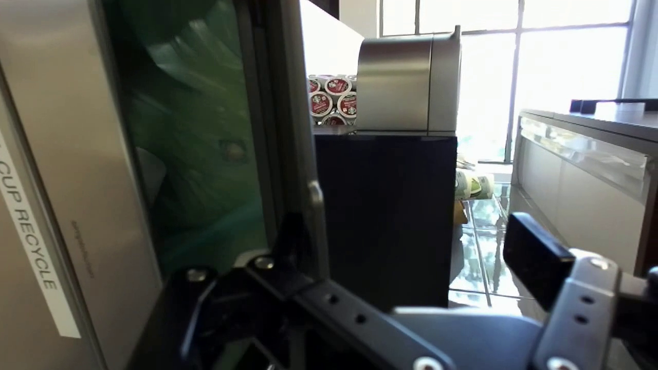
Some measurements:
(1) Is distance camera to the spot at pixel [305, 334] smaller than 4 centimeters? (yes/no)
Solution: No
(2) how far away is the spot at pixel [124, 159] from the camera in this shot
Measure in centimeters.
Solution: Around 12.7 centimeters
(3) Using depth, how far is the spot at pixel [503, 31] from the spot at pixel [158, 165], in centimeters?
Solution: Around 372.6 centimeters
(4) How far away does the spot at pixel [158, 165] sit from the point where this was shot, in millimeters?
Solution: Around 251 millimeters
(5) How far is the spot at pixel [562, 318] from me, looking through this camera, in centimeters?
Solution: Around 8.5 centimeters
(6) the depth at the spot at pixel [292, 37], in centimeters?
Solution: Around 14.4 centimeters
